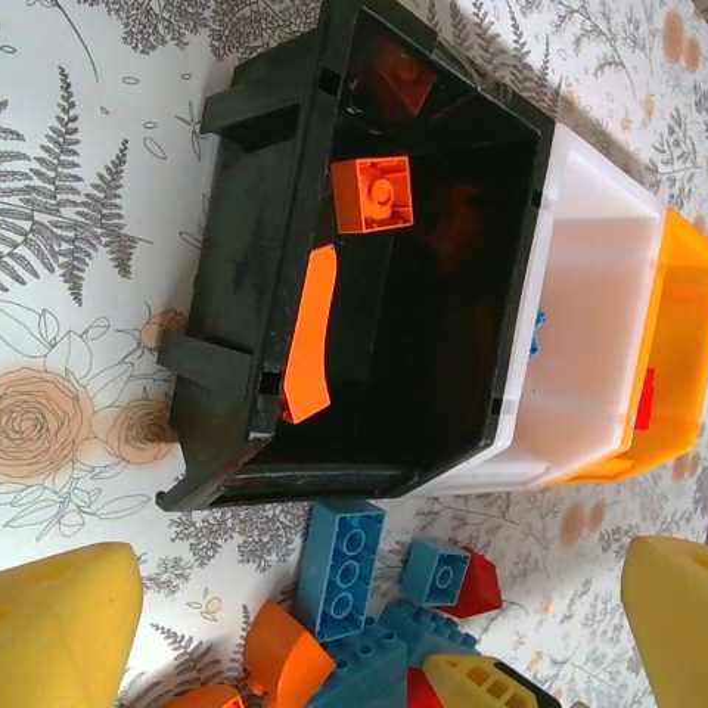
<question>Would a 0.079 metres advance of the TCP along its approach vector fall short of the long blue brick at (x=429, y=633)? (Y/N)</question>
<answer>Y</answer>
<question>How far should the end effector advance along its axis to be level with the yellow-orange bin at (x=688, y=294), in m? Roughly is fine.</question>
<answer>0.32 metres ahead.</answer>
<question>Please report the distance between the fingertips and the small blue brick at (x=435, y=568). I need it in m. Roughly is fine.</question>
<answer>About 0.25 metres.</answer>
<question>Sideways, where's the long blue brick at (x=429, y=633) compared to the fingertips, in m? Roughly is fine.</question>
<answer>0.03 metres right or so.</answer>
<question>Is the yellow-orange bin on the left or right of the gripper as seen in the photo?</question>
<answer>The answer is right.</answer>
